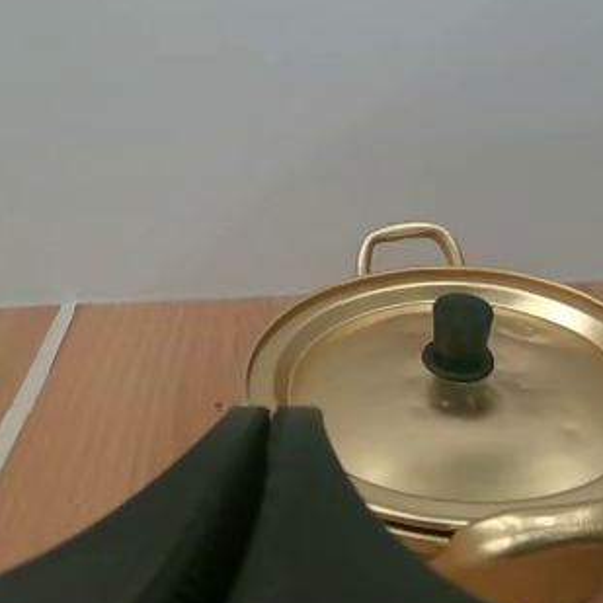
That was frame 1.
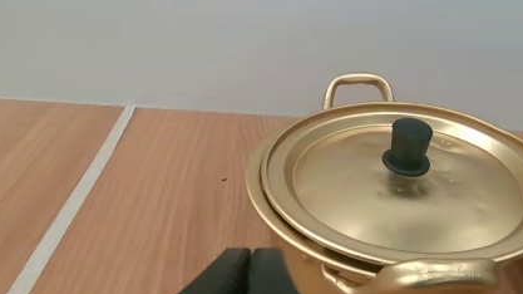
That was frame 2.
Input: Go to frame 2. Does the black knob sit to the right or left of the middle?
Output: right
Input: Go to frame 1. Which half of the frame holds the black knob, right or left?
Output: right
